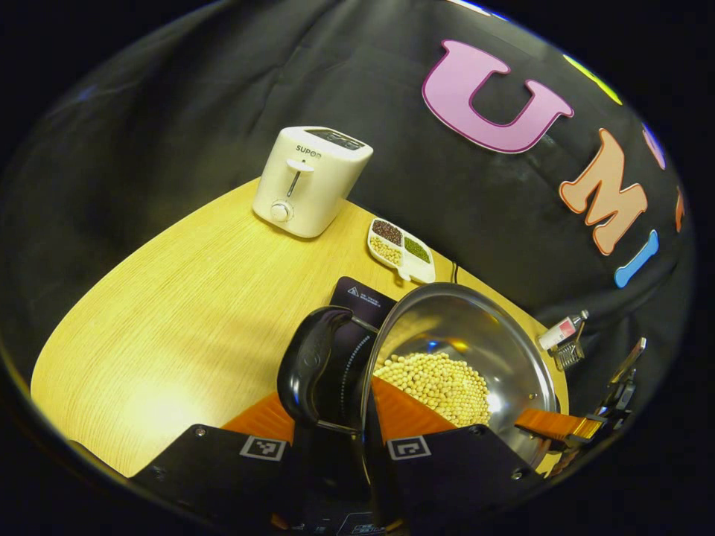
The estimated depth of the wooden desk near (x=174, y=313) from the camera is 170 millimetres.
Along the camera's viewing axis, the dark induction cooktop near (x=364, y=298) is 248 millimetres out.
From the camera's viewpoint, the farther of point (x=319, y=349) and the white toaster near (x=310, y=179) is the white toaster near (x=310, y=179).
In this image, the depth of point (x=191, y=160) is roughly 379 millimetres.
Point (x=137, y=222) sits 383 millimetres from the camera.
The range from the camera to point (x=503, y=255) is 513 millimetres.
